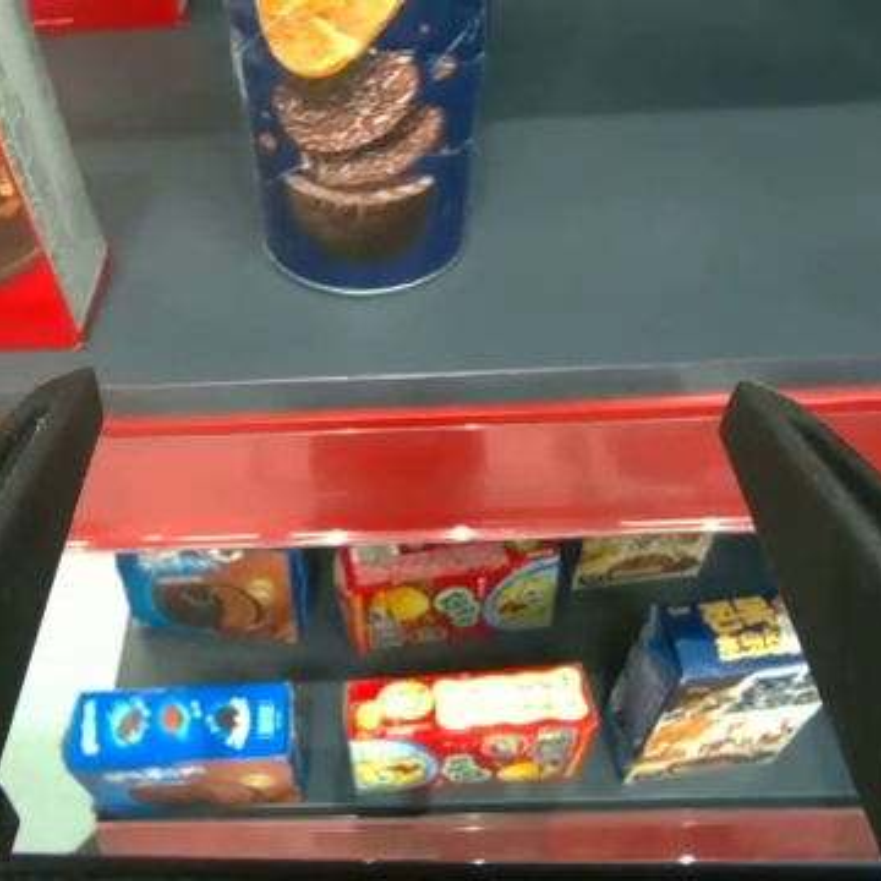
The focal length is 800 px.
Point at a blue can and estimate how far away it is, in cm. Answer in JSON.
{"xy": [360, 69], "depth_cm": 19.8}
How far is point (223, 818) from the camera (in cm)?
51.4
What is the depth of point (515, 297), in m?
0.242
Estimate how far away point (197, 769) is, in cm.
46.9
